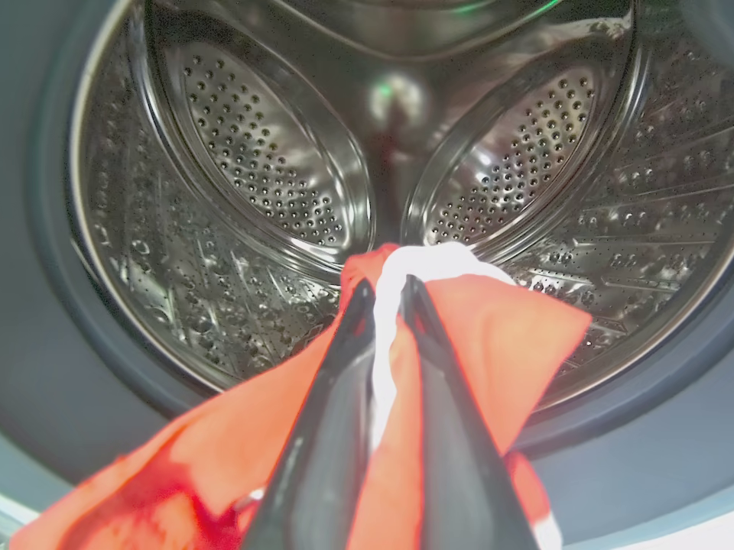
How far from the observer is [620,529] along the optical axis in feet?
0.64

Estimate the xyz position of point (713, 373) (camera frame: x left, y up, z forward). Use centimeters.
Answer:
(-19.3, -5.6, 19.1)

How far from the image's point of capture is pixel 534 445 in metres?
0.25

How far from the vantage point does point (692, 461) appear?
0.600 feet

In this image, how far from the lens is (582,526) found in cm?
20.5

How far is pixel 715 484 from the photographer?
6.65 inches

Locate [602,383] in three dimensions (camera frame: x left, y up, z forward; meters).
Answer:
(-0.168, -0.078, 0.257)

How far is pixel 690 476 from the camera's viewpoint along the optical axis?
0.592 feet

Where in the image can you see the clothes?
(500, 336)

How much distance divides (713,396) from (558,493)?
0.10 metres

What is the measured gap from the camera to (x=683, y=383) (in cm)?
20.7

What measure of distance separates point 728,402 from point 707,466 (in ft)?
0.11

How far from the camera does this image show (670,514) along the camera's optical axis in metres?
0.18
